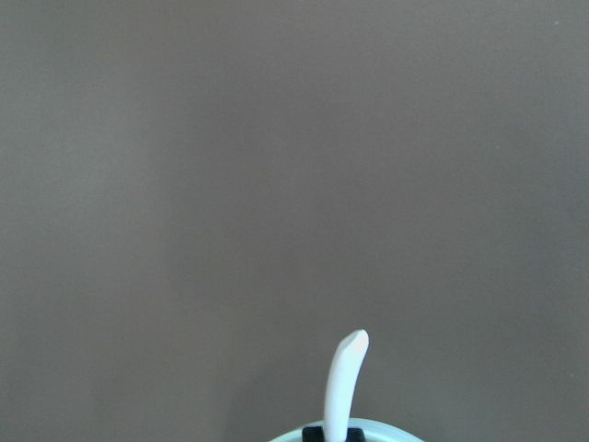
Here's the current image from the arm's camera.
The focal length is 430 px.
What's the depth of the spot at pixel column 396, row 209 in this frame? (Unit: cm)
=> 23.2
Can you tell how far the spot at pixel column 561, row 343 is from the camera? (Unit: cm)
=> 20.1
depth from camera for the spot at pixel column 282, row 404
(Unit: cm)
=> 25.1
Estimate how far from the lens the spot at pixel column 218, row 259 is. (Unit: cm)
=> 27.1
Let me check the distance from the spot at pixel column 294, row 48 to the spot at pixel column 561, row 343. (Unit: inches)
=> 8.4
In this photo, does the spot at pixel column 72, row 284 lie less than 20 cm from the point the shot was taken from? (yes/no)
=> no
